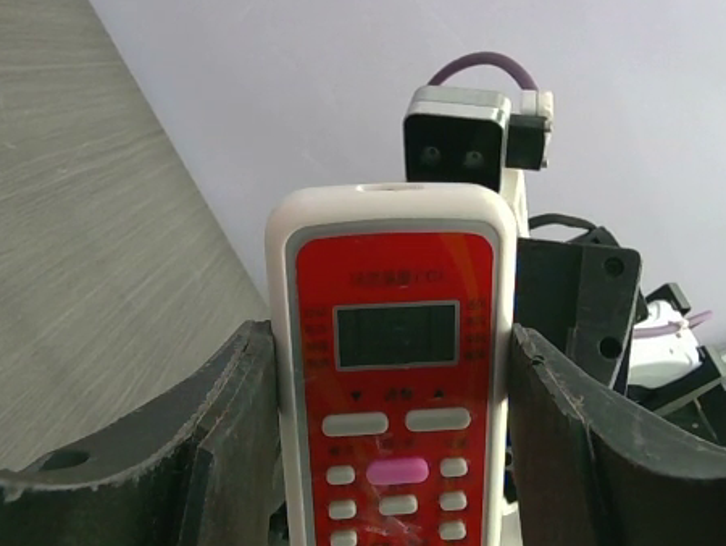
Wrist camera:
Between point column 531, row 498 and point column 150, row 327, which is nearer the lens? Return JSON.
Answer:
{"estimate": "point column 531, row 498"}
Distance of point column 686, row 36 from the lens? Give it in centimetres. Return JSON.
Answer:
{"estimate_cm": 71.5}
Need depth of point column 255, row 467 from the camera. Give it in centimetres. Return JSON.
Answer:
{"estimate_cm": 11.8}
